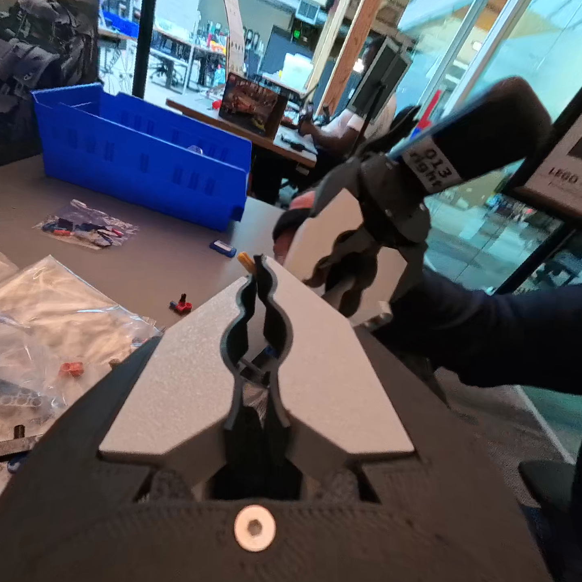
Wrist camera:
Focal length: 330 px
1. What is the distance between the camera and the spot at pixel x=283, y=193?
[1] 1168mm
[2] 2455mm
2
2. Does the spot at pixel x=26, y=536 appear deeper in the image than the spot at pixel x=387, y=148?
[1] Yes
[2] No
2
3. what is distance of the spot at pixel x=173, y=248 to the camera
[1] 413mm
[2] 282mm
[3] 604mm
1
4. Check which of the spot at pixel x=3, y=474 and the spot at pixel x=329, y=285 is farther from the camera.
[1] the spot at pixel x=3, y=474
[2] the spot at pixel x=329, y=285
2
5. What is the distance between the camera and the spot at pixel x=557, y=8?
[1] 6571mm
[2] 3428mm
2
6. distance from the spot at pixel x=26, y=536 to the spot at pixel x=3, y=474?
[1] 149mm
[2] 69mm
[3] 322mm
1
